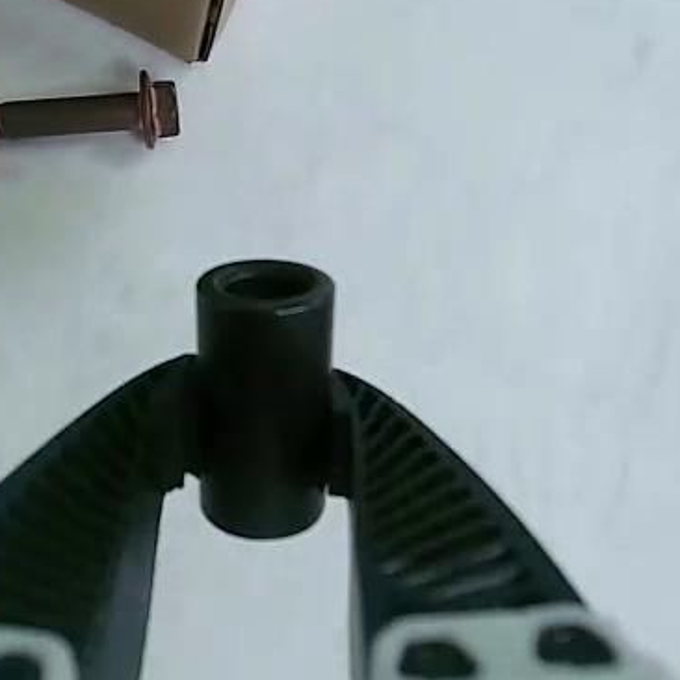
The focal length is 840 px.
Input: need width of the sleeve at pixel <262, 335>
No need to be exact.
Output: About 2 cm
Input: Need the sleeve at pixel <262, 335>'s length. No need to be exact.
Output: About 4 cm
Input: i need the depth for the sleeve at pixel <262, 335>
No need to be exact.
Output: About 12 cm
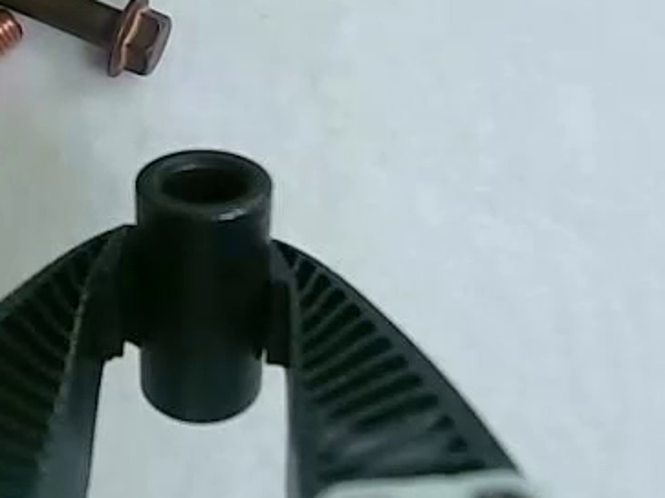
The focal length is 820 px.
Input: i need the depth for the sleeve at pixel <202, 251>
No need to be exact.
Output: About 12 cm
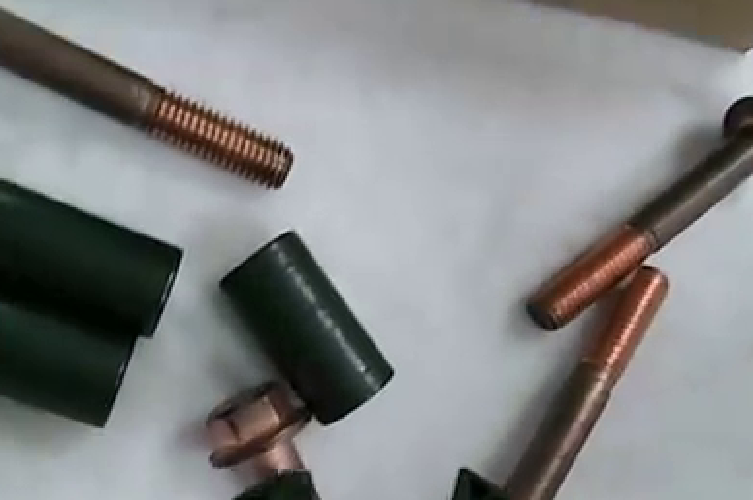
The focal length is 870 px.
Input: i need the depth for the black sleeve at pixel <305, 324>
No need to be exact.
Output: About 16 cm
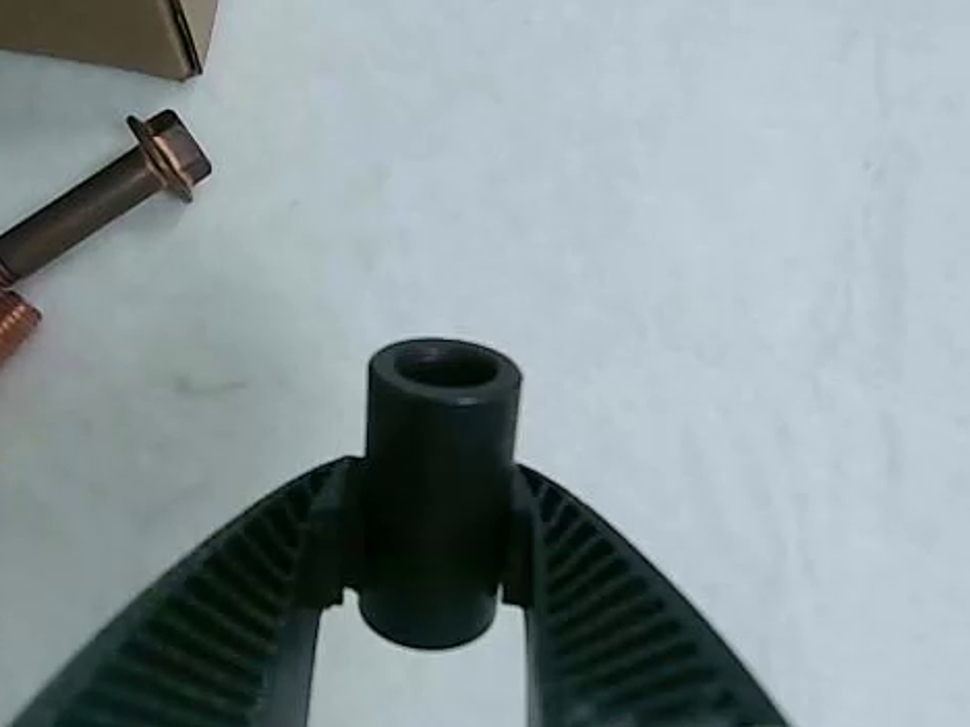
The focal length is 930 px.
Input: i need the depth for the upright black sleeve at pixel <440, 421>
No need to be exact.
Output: About 12 cm
